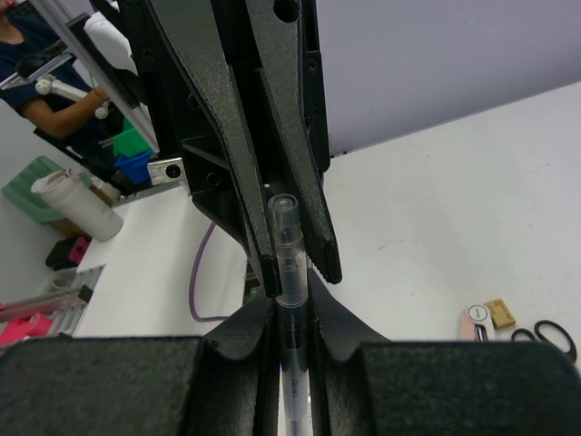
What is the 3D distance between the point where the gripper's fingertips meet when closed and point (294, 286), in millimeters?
54

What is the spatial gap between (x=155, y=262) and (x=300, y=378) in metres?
0.711

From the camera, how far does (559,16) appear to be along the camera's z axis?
603mm

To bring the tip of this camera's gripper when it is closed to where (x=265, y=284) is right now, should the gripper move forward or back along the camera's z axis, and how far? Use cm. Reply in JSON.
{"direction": "back", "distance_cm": 6.4}

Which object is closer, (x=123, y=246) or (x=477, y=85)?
(x=477, y=85)

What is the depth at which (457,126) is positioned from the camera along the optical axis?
2.228ft

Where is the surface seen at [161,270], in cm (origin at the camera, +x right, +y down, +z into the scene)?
(-28.2, 9.6, 73.5)

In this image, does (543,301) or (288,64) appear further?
(543,301)

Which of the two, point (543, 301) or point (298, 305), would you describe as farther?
point (543, 301)

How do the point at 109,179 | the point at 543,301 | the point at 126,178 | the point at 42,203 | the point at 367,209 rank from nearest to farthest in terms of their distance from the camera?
the point at 543,301, the point at 367,209, the point at 126,178, the point at 109,179, the point at 42,203

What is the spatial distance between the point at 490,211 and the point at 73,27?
59.2 cm

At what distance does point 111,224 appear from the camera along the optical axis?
0.876 meters

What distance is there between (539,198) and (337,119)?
0.405 meters

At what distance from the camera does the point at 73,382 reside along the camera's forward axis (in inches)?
1.24

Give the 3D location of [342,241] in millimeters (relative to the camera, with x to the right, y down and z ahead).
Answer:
(76, 30, 606)

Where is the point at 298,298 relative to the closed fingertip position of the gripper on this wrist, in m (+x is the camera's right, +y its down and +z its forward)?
(0.002, 0.003, -0.050)

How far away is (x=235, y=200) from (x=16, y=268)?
2579 mm

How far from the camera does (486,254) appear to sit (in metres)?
0.491

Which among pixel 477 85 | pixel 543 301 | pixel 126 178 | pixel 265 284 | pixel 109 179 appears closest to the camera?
pixel 265 284

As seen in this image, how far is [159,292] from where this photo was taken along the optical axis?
0.693 m

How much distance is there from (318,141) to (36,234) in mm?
2707

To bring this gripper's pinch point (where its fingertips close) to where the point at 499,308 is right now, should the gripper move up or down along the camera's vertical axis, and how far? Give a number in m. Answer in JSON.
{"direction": "down", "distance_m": 0.084}

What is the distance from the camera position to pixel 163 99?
5.49 inches

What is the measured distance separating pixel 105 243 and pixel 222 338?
926 mm

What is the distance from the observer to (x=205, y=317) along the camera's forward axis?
60.7cm

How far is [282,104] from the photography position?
0.096 m

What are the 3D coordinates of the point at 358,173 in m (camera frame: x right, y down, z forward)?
(0.118, -0.099, 0.701)
